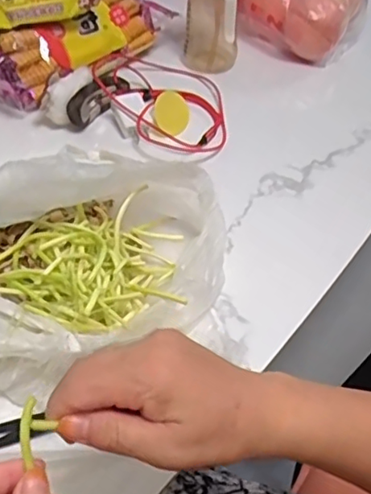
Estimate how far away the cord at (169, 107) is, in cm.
72.7
